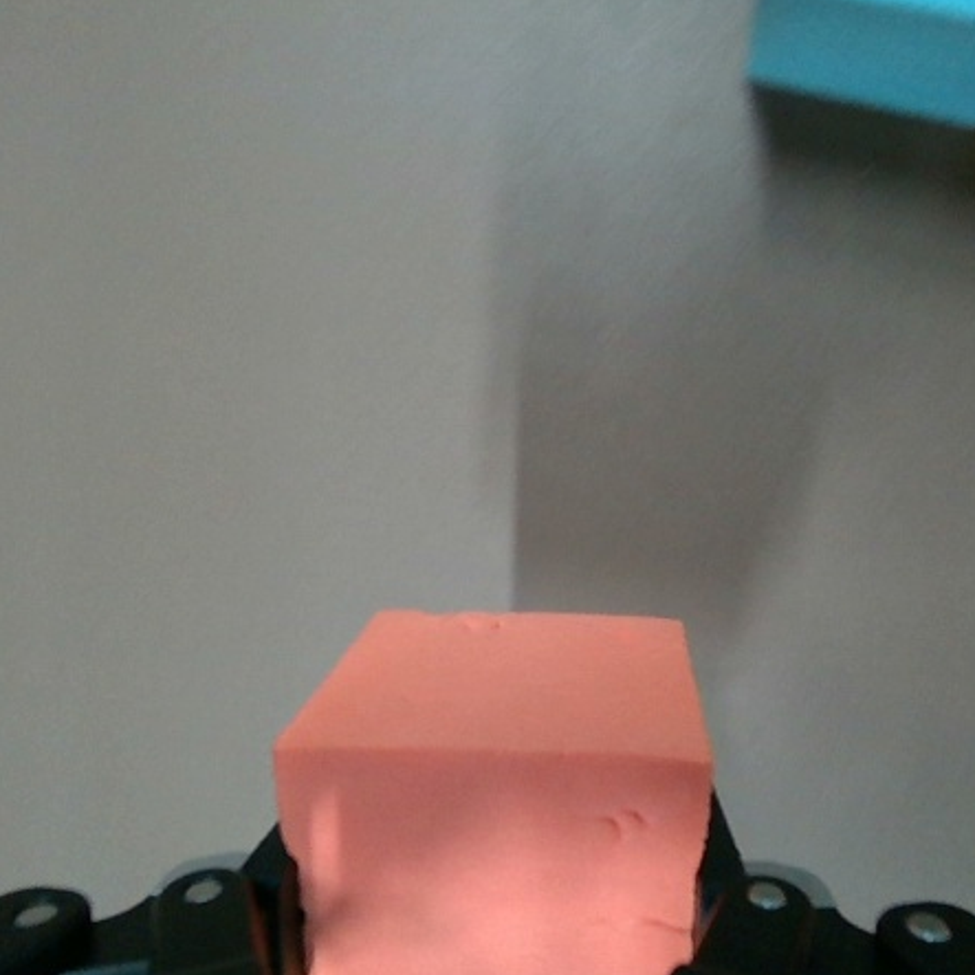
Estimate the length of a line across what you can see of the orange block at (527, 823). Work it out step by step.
Real size: about 6.1 cm
Edge pixels: (282, 823), (705, 823)
Size in the image = 705 - 282 = 423 px
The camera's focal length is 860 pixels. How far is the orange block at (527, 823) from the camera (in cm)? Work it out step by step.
Distance = focal length * real size / size in the image = 860 * 6.1 / 423 = 12.4 cm
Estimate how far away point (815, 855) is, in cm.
24.3
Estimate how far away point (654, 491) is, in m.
0.232
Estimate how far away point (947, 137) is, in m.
0.205
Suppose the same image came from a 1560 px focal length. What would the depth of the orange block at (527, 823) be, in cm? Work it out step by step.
Distance = focal length * real size / size in the image = 1560 * 6.1 / 423 = 22.5 cm
